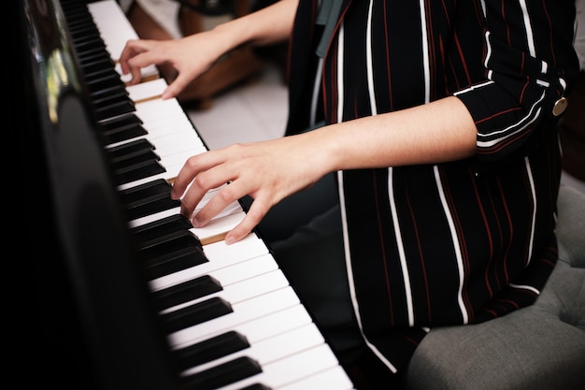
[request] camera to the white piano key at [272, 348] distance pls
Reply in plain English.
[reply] The white piano key at [272, 348] sits about 767 millimetres away.
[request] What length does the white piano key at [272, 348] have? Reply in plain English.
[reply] Roughly 140 millimetres at its longest.
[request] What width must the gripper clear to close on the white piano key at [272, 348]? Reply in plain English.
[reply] About 23 millimetres across.
